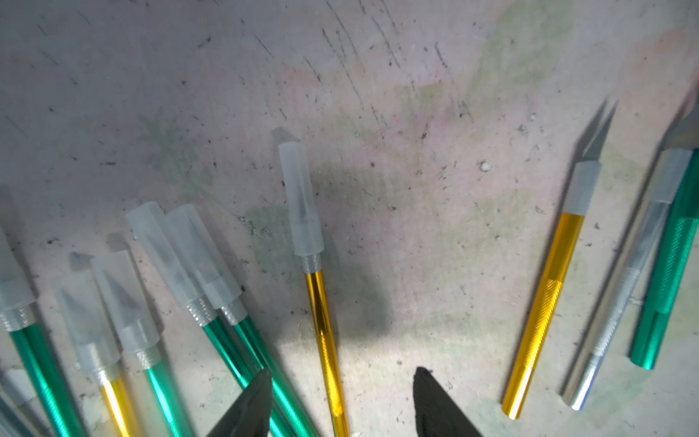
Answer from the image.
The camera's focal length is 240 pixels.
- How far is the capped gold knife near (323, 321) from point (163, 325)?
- 0.071 m
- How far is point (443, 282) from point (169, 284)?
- 0.117 m
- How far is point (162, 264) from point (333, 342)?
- 0.078 m
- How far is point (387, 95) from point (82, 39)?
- 0.111 m
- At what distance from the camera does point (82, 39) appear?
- 0.087 m
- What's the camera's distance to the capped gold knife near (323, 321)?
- 0.105 m
